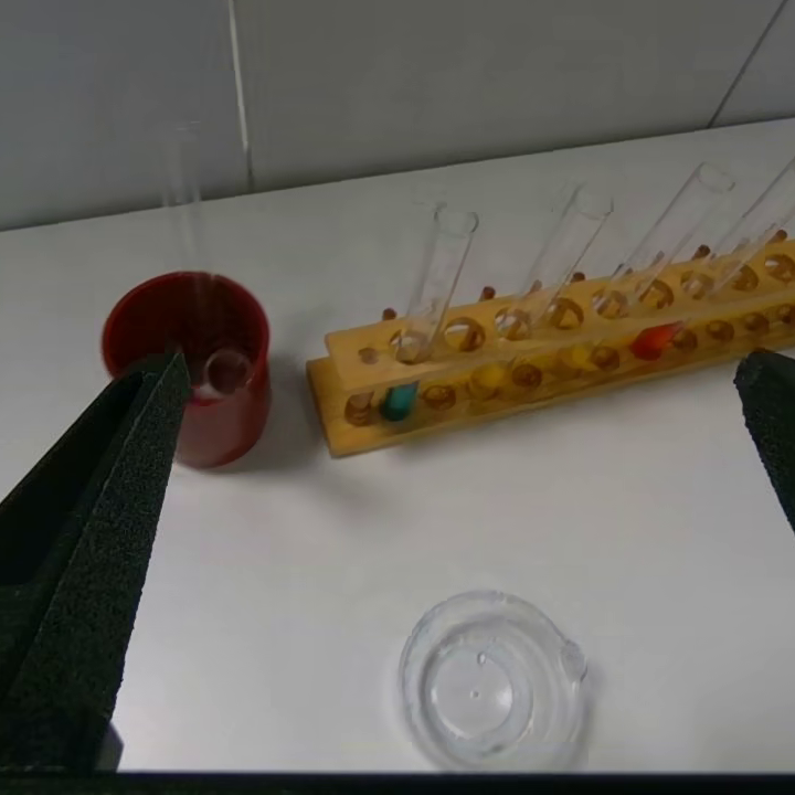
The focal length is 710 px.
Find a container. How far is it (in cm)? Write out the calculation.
Position in the image: (490, 690)
Edges: (397, 679), (587, 682)
Span in the image = √((587 - 397)² + (682 - 679)²) = 190 px
Real span ≈ 10.4 cm
Depth = focal length × real span / span in the image = 710 × 10.4 / 190 = 38.9 cm
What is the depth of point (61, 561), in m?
0.078
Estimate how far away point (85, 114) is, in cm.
43.7
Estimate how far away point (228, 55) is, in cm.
43.1
